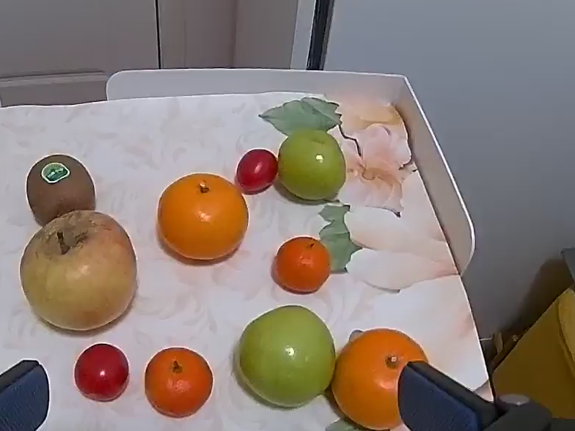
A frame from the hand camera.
<question>Moving the center of a region of interest from the small red tomato at pixel column 100, row 373 over to the tangerine at pixel column 202, row 207, is the horizontal move to the right or left?</question>
<answer>right</answer>
<question>If you scanned the image starting at its left edge, which would you reach last, the small red tomato at pixel column 100, row 373 or the tangerine at pixel column 202, row 207?</question>
<answer>the tangerine</answer>
<question>What sign is the brown kiwi's horizontal offset from centre if rightward counts as positive, positive or negative?</question>
<answer>negative</answer>
<question>Which one is the better candidate to cover up the other by being placed over it, the tangerine at pixel column 202, row 207 or the small red tomato at pixel column 100, row 373?</question>
<answer>the tangerine</answer>
